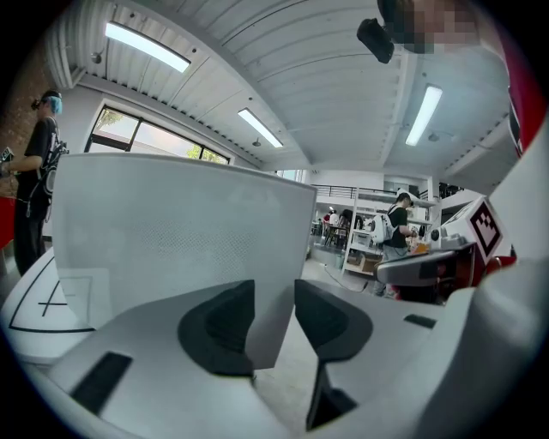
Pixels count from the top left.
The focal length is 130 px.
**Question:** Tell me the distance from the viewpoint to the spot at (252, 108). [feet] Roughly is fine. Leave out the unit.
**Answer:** 6

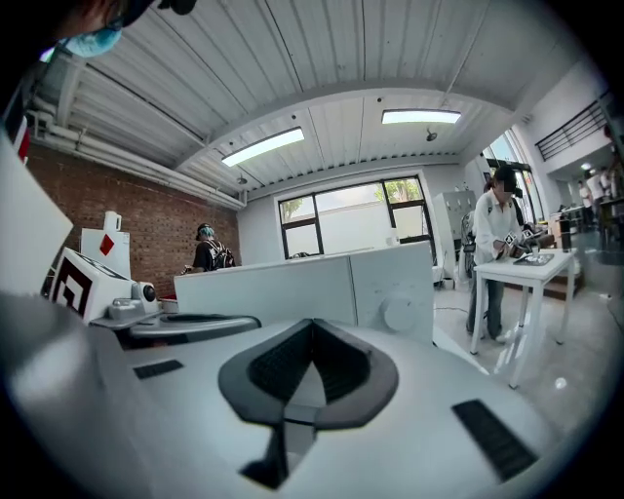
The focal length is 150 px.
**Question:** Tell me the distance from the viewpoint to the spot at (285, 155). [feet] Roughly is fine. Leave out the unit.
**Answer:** 8

